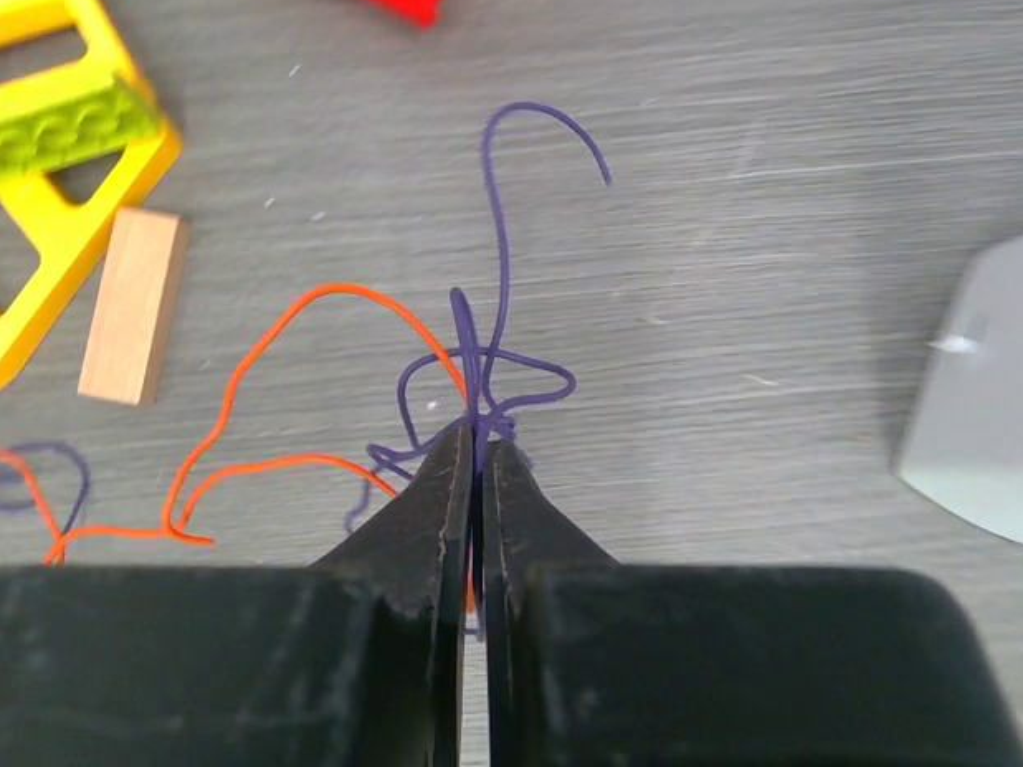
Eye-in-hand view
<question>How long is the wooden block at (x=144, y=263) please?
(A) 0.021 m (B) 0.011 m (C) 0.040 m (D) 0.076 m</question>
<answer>D</answer>
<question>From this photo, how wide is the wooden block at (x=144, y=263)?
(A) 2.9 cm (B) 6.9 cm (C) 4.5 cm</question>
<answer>A</answer>
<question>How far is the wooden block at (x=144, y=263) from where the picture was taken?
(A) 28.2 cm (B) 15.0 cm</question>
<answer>A</answer>
